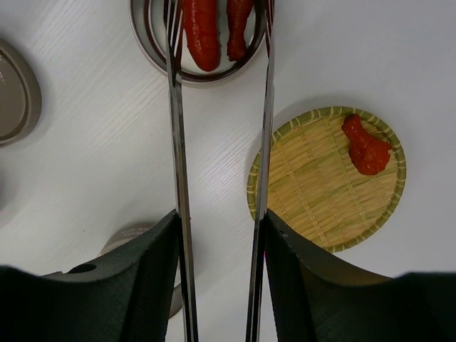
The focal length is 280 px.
The gripper's remaining advance to be level with the woven plate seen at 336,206 is 0.10 m.
To reach the tan lid seen at 19,87, the hand has to go left.
The arm's lateral step to align the jaws with the woven plate is 0.13 m right.
Lining my fingers up with the metal bowl seen at 146,12 takes a sideways move of 0.07 m left.
